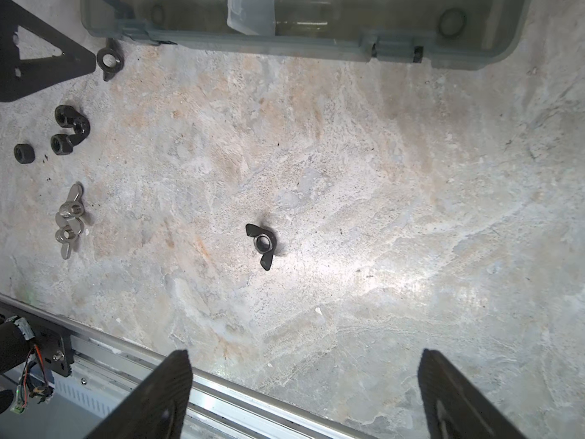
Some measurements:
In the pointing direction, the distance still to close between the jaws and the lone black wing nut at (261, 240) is 0.152 m.
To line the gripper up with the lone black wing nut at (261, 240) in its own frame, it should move 0.034 m left and 0.054 m down.
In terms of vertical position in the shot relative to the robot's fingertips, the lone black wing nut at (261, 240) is further up.
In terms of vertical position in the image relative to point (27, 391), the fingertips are further up.
